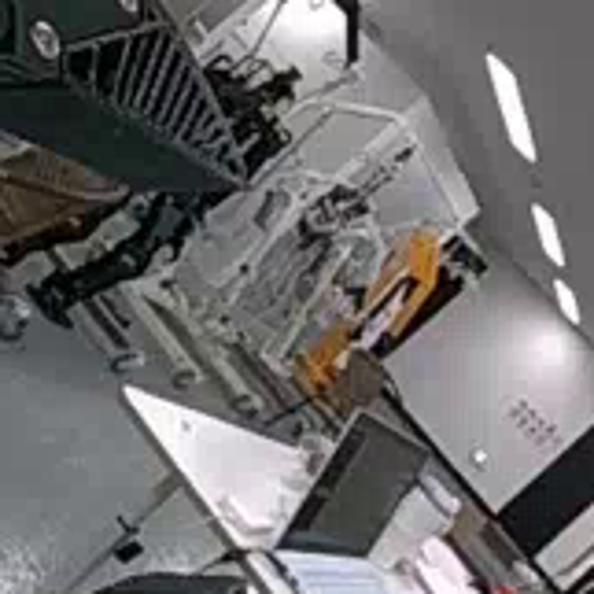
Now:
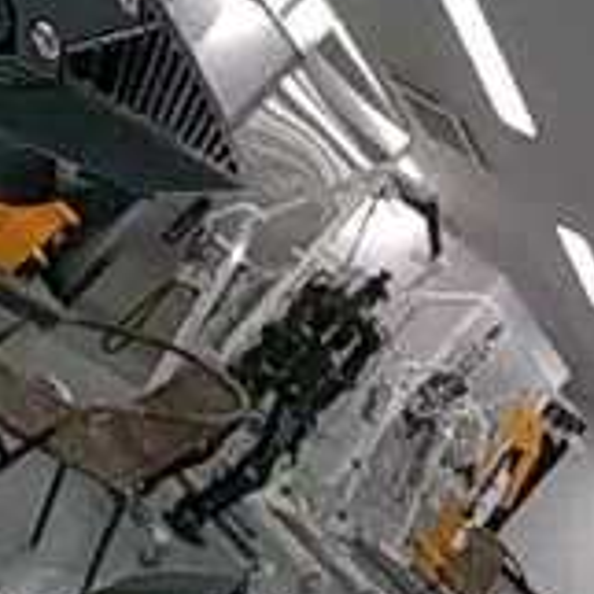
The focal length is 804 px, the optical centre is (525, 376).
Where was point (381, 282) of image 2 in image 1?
[288, 79]
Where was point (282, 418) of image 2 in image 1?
[165, 208]
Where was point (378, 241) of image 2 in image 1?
[289, 34]
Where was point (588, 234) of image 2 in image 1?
[517, 68]
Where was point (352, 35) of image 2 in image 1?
out of view
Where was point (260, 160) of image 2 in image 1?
out of view
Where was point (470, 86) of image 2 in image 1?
out of view
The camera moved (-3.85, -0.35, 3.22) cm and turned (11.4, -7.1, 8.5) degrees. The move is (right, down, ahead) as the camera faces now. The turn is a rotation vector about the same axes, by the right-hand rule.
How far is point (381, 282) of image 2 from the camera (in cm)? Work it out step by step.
Same point in image 1: (288, 79)
Lens distortion: small
With the camera's turn undone = (288, 79) rotated by (-11.4, 7.1, -8.5) degrees = (375, 284)
Parallax in x = 375 − 381 = -6 px, too small to triangulate
Depth ≈ 338.5 cm
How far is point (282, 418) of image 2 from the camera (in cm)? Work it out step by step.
Same point in image 1: (165, 208)
Lens distortion: small
With the camera's turn undone = (165, 208) rotated by (-11.4, 7.1, -8.5) degrees = (275, 418)
Parallax in x = 275 − 282 = -7 px, too small to triangulate
Depth ≈ 336.9 cm
